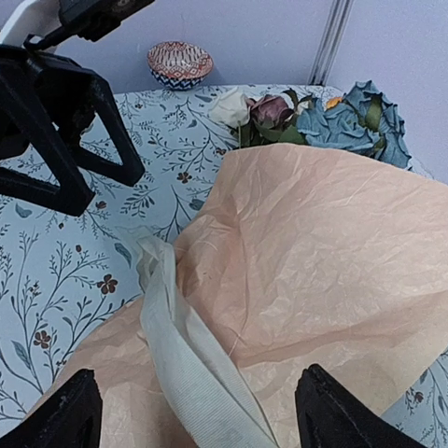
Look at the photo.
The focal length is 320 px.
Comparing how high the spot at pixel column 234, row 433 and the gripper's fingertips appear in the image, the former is lower.
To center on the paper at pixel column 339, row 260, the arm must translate right.
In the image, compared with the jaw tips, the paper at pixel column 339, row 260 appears higher.
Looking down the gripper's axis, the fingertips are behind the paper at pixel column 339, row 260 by 2.8 inches.
